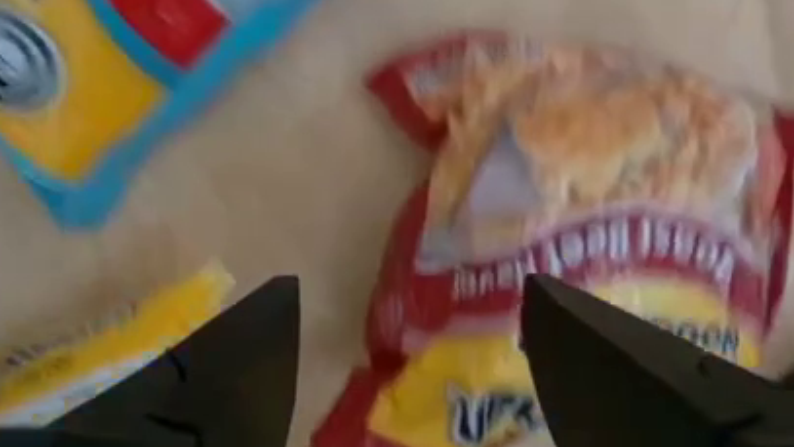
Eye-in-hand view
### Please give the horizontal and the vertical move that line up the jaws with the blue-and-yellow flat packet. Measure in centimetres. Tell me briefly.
6.1 cm left and 4.5 cm up, then it's aligned.

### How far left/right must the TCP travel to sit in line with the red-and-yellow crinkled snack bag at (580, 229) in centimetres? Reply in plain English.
4.4 cm right to line up with the red-and-yellow crinkled snack bag.

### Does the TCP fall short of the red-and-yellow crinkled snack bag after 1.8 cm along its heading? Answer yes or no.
Yes.

